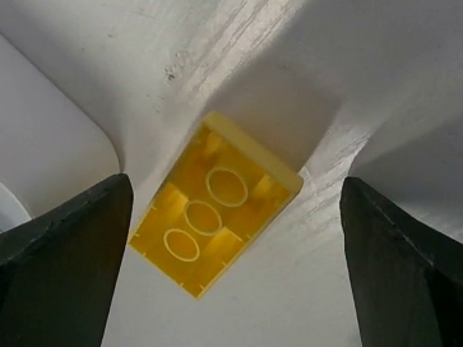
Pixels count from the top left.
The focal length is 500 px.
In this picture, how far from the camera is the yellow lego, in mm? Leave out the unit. 147
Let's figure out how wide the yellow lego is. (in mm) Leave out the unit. 33
